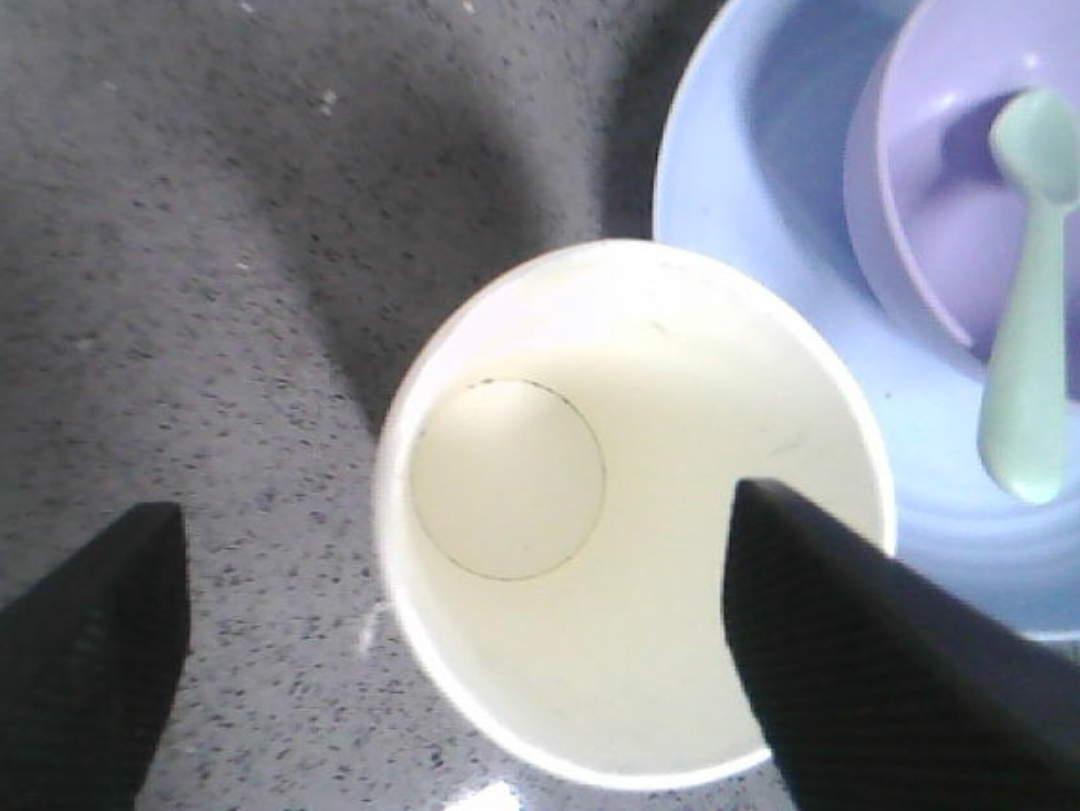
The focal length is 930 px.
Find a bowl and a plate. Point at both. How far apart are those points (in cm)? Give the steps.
Bowl: pixel (573, 432), depth: about 27.1 cm
Plate: pixel (749, 175), depth: about 28.2 cm
Difference in the image plane: about 9.4 cm
Depth difference = 28.2 - 27.1 = 1.1 cm
Straight-line distance = sqrt(difference in the image plane^2 + depth difference^2) = sqrt(9.4^2 + 1.1^2) = 9.5 cm
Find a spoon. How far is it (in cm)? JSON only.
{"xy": [1035, 139], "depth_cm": 29.0}
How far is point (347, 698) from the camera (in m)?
0.260
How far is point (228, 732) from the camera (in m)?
0.256
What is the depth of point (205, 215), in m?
0.275
